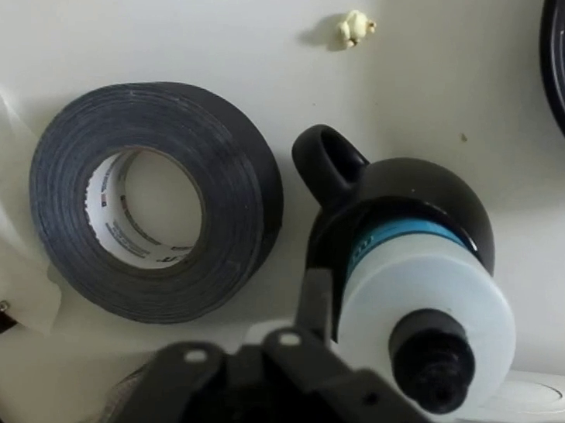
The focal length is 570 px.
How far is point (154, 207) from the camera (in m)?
0.40
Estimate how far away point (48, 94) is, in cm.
39.3
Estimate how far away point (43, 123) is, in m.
0.40
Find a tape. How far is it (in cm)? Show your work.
Location: (156, 283)
Endpoints: (31, 203), (282, 203)
Span in pixels = 282 − 31 = 251 px
Actual span ≈ 16.0 cm
Distance from the camera = focal length × actual span ÷ span in pixels = 570 × 16.0 ÷ 251 = 36.3 cm
